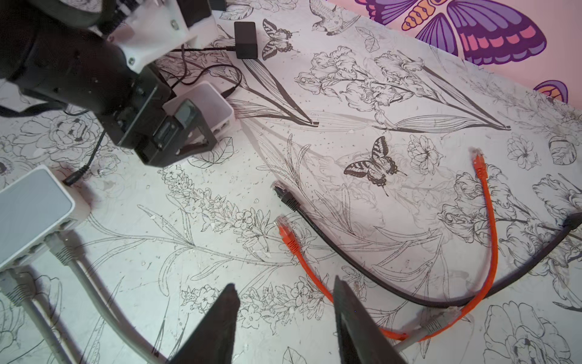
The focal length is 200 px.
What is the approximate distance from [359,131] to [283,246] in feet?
0.641

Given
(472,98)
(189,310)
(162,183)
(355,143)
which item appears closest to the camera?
(189,310)

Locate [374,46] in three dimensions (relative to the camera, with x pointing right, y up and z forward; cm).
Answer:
(16.8, 23.0, 38.7)

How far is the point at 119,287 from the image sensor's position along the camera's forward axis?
0.213 metres

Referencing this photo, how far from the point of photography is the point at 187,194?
0.831 feet

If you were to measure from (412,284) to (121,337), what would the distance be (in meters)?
0.312

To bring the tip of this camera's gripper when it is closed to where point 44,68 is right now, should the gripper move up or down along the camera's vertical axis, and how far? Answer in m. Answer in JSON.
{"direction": "up", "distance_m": 0.115}

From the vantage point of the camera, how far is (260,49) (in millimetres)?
353

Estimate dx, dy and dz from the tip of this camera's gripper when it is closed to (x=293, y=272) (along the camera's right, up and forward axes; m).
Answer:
(0.010, -0.052, 0.141)

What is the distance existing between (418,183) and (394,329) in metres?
0.176

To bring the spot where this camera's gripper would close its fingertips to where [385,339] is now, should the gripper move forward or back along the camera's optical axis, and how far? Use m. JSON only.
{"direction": "back", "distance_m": 0.031}

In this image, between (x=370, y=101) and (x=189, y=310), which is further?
(x=370, y=101)

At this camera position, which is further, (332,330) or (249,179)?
(249,179)

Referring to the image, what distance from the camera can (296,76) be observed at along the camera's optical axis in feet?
1.116

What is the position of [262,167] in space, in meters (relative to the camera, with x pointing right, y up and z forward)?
(-0.031, 0.012, 0.276)

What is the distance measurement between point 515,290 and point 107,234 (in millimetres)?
490

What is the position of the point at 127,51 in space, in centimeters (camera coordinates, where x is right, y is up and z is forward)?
(-13.3, 9.9, 17.2)

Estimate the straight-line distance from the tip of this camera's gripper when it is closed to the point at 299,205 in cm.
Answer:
16.0

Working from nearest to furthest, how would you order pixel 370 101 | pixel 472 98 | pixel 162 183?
1. pixel 162 183
2. pixel 370 101
3. pixel 472 98

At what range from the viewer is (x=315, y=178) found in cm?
27.9

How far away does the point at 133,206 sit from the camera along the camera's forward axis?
0.242 m

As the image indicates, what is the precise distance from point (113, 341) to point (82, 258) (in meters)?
0.087

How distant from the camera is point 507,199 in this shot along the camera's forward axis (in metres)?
0.300

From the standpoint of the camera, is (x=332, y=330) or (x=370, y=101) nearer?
(x=332, y=330)

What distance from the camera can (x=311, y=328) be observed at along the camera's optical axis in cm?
21.7

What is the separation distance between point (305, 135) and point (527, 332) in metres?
0.345

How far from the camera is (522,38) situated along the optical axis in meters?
0.353
